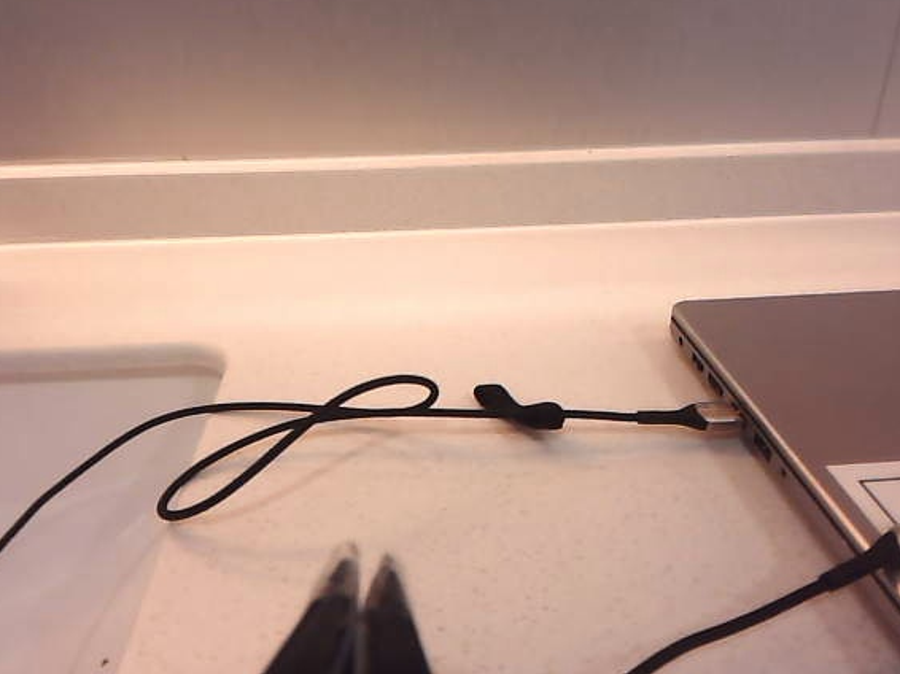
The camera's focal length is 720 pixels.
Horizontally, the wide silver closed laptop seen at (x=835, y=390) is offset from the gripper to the right.
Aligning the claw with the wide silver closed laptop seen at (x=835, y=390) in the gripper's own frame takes 17.0 cm to the right and 9.7 cm down.
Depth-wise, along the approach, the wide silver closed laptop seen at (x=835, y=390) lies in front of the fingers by 17.6 cm.
